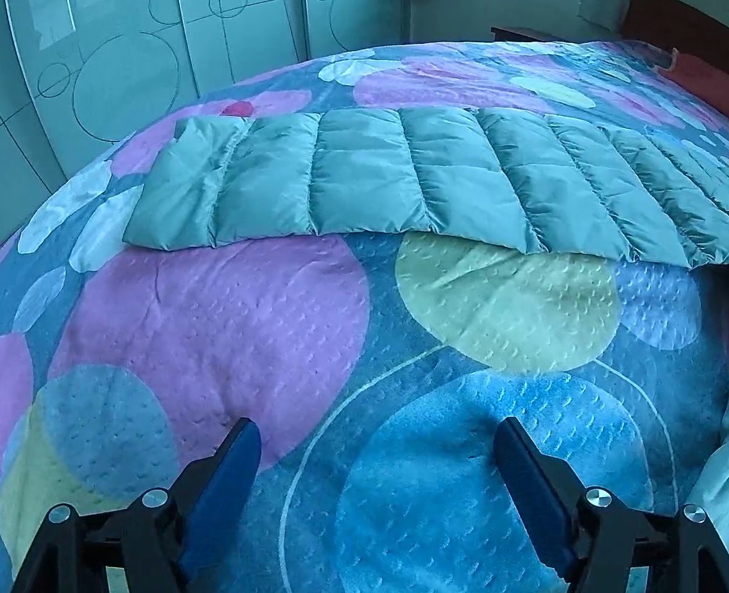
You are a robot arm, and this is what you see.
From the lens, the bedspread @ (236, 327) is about 13.8cm away.
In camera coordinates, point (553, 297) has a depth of 14.4cm.
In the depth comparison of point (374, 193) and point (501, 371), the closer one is point (501, 371).
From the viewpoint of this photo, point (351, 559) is 8.6cm away.
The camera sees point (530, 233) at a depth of 15.7cm.
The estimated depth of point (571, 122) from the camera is 22.7cm.
